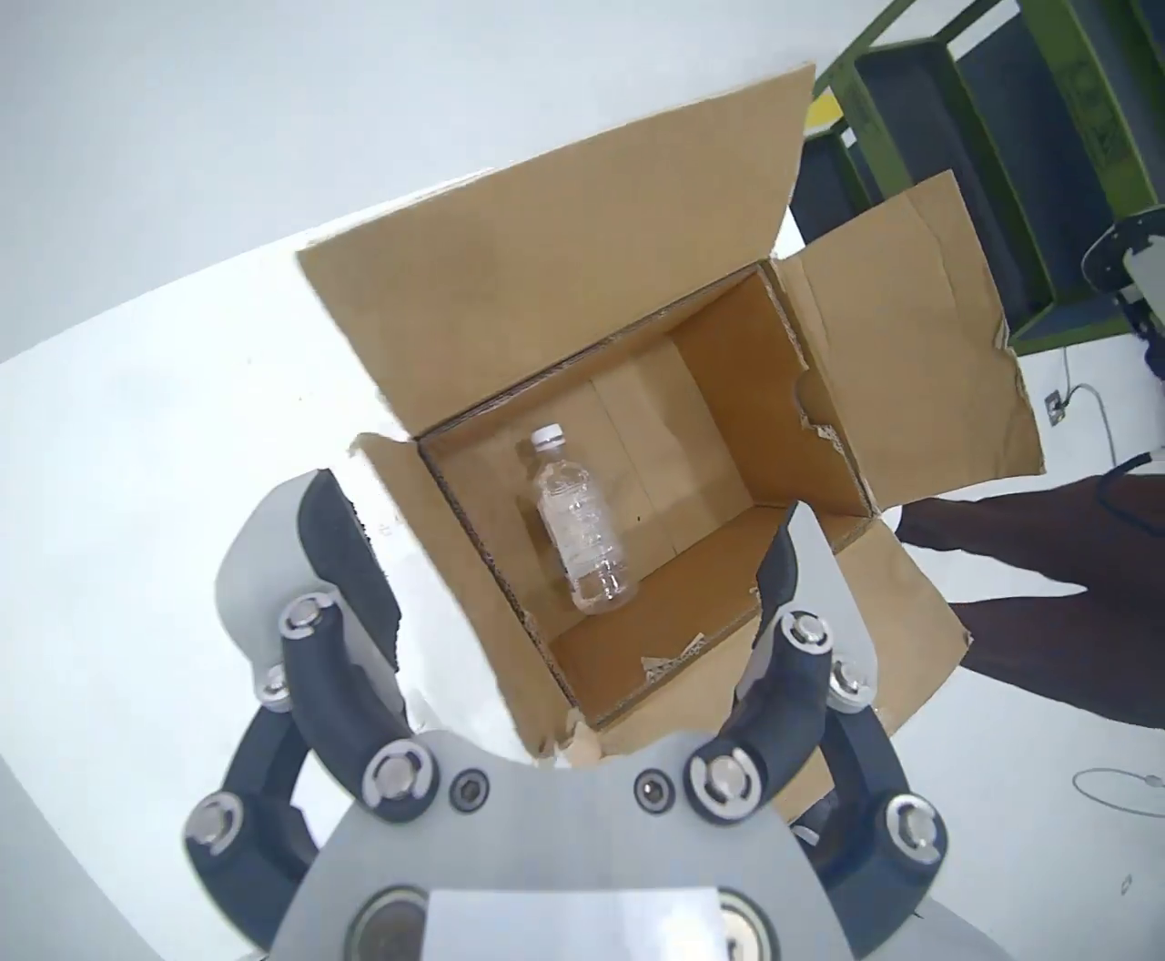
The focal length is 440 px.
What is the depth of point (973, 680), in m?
1.457
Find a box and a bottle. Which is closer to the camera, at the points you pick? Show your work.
Box: pixel (601, 285), depth ≈ 26.2 cm
Bottle: pixel (572, 505), depth ≈ 41.3 cm
Comparison: 26.2 < 41.3
Closer to the camera: box
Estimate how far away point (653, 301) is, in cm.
30.2
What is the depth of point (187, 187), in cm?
85.9
